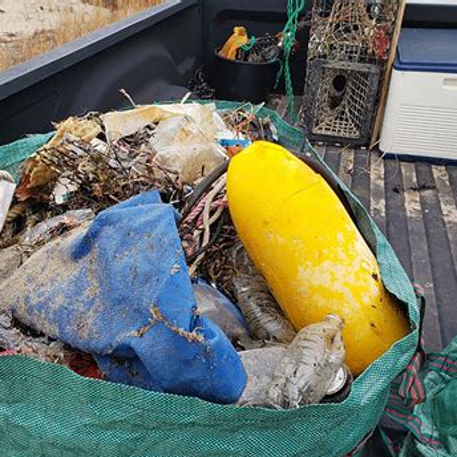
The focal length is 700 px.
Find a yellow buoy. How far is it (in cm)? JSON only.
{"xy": [310, 251], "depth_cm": 106.4}
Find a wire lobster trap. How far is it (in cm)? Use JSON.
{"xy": [340, 101], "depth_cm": 204.6}
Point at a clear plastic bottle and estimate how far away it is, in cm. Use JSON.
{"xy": [259, 303], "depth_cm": 111.1}
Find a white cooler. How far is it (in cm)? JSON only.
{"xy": [453, 96], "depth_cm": 184.4}
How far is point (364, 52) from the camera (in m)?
1.920
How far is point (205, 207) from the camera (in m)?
1.157
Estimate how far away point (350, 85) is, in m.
2.008
